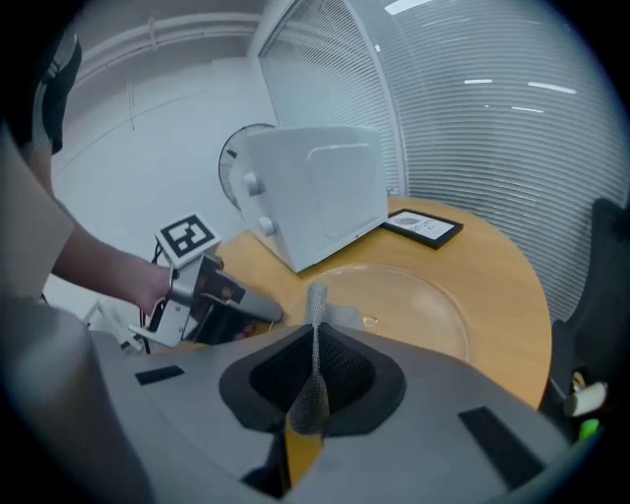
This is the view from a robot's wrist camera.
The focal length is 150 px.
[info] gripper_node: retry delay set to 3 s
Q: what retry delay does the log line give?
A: the log line gives a retry delay of 3 s.
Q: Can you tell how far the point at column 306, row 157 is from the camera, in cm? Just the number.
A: 21.0
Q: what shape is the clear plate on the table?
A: the clear plate is round.
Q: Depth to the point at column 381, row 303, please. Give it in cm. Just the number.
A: 19.0
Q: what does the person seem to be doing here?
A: it looks like they're using hand-held grippers to work with things on a table.
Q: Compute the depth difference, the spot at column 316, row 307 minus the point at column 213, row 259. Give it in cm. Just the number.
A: -4.2
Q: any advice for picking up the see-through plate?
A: grip it gently but securely by the rim and keep it level, since it could slip and break.
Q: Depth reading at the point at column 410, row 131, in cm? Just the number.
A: 50.1
